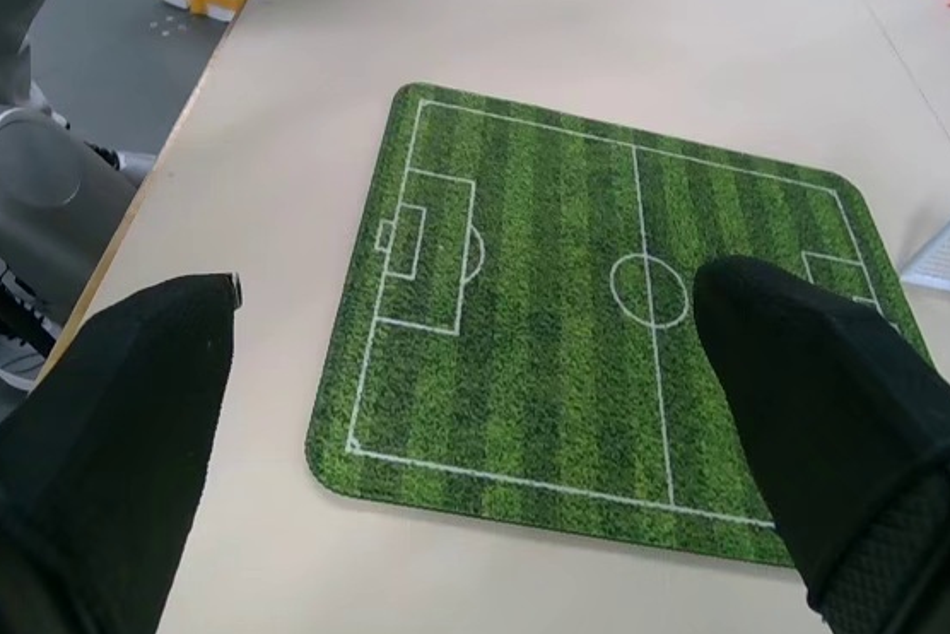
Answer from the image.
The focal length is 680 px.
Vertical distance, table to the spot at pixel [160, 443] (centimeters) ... 12.3
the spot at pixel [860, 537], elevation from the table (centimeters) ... 13.6
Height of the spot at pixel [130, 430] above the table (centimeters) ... 12.9
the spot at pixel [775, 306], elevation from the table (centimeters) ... 13.9
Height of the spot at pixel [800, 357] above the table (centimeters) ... 14.0
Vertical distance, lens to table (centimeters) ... 20.0
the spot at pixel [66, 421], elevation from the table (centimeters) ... 13.5
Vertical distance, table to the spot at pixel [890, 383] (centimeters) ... 14.7
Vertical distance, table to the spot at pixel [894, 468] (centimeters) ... 14.5
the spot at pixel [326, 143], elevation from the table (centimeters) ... 0.0
